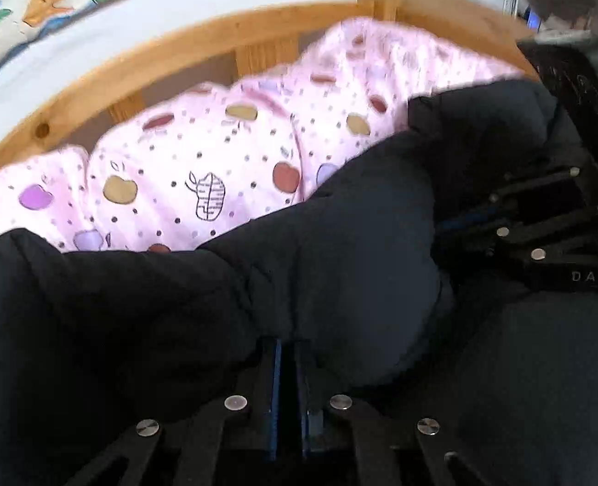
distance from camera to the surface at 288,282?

About 4.5 in

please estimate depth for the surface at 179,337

About 3.8 in

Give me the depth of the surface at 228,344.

About 4.0 in

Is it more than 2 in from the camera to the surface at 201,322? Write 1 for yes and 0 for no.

1

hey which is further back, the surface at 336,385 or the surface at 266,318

The surface at 266,318

